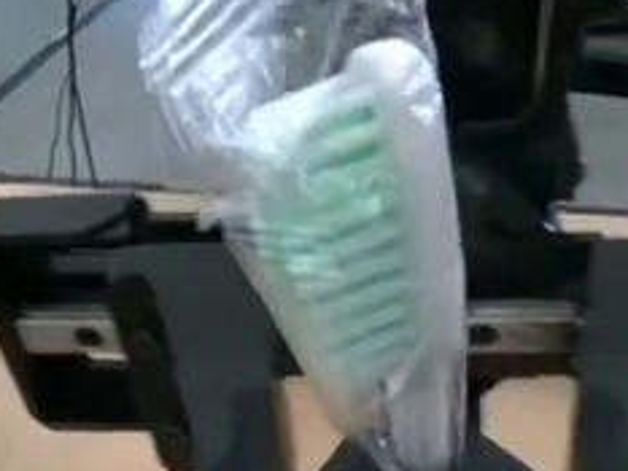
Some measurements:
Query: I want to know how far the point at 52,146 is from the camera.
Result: The depth is 111.9 in.
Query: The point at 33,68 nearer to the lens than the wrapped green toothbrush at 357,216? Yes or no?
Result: No
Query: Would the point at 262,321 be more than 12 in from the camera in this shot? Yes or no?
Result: No
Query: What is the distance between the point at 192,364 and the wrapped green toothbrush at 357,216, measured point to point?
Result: approx 2.6 in
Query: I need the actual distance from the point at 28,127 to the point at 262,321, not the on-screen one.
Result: They're about 118.0 in apart.
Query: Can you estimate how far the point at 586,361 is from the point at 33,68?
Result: They're about 139.4 in apart.
